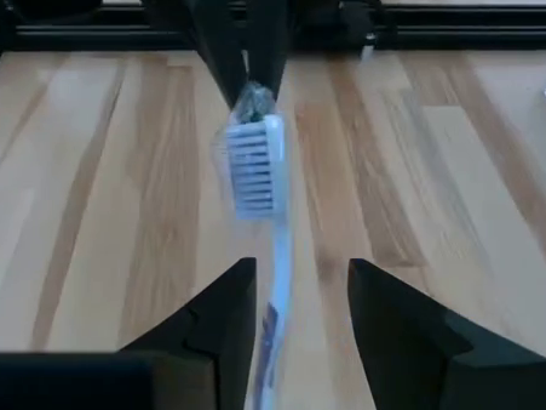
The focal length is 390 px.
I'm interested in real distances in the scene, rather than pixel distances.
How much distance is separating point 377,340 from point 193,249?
8.76 inches

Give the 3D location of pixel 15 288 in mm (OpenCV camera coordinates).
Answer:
(-178, 57, 265)

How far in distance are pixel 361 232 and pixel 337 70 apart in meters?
0.215

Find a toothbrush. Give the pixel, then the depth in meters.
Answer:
(259,180), 0.104 meters

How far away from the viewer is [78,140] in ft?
1.168

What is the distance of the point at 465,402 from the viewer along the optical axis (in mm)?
54

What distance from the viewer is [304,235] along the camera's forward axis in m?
0.302

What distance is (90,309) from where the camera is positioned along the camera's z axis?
25.8cm

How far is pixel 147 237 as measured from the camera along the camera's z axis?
29.5cm

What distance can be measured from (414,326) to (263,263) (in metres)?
0.221

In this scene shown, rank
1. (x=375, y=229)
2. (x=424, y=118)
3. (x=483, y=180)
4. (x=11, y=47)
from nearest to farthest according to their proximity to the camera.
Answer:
(x=375, y=229) → (x=483, y=180) → (x=424, y=118) → (x=11, y=47)

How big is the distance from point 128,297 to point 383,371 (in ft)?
0.728

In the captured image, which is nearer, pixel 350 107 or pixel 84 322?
pixel 84 322

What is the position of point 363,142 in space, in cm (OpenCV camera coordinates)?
(8.5, -5.8, 36.9)

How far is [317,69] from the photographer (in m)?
0.438

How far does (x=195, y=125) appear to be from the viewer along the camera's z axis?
1.228 ft

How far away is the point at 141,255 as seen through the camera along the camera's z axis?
28.5 centimetres

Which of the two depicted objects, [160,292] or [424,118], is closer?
[160,292]
